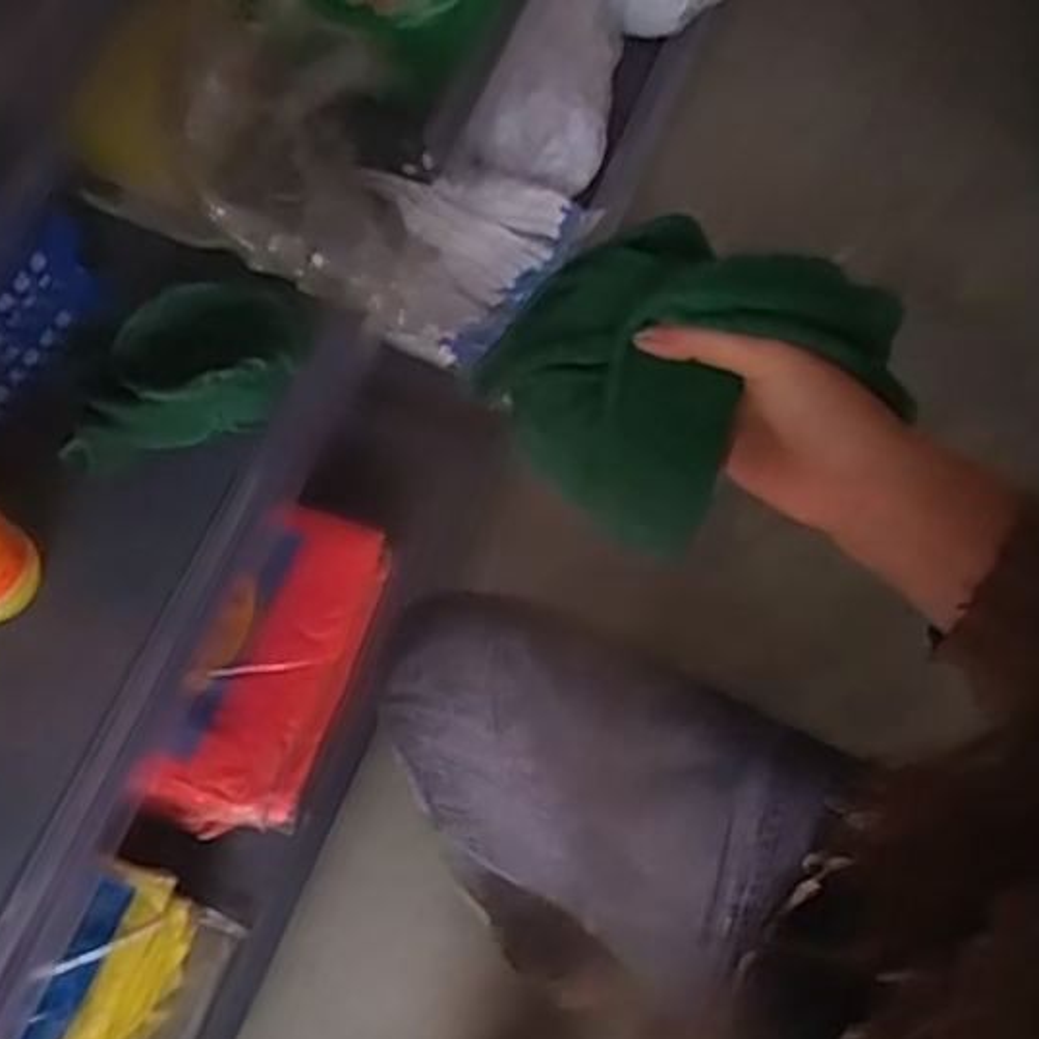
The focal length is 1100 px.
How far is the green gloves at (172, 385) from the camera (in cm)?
62.5
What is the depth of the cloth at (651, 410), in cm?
46.5
